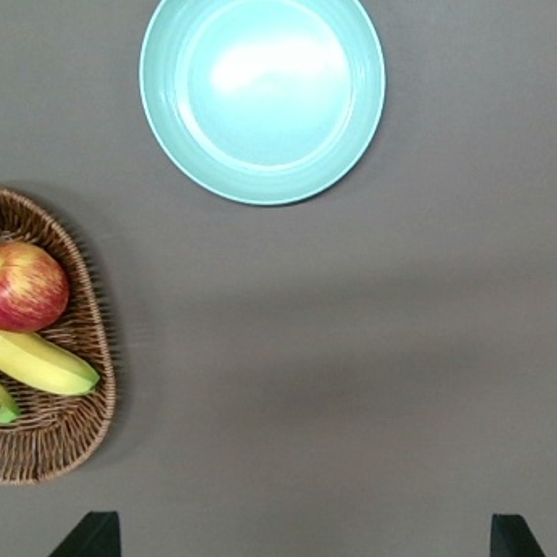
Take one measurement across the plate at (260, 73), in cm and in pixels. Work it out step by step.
True span ≈ 19.8 cm
Edge pixels: (139, 77), (385, 77)
Apparent span = 385 − 139 = 246 px
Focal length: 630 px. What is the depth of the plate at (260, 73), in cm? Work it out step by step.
Distance from the camera = focal length × true span / apparent span = 630 × 19.8 / 246 = 50.7 cm
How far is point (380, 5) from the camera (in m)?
0.514
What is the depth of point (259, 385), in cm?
58.8
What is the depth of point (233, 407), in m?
0.594
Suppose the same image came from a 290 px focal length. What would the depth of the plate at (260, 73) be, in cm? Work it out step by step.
Distance from the camera = focal length × true span / apparent span = 290 × 19.8 / 246 = 23.3 cm
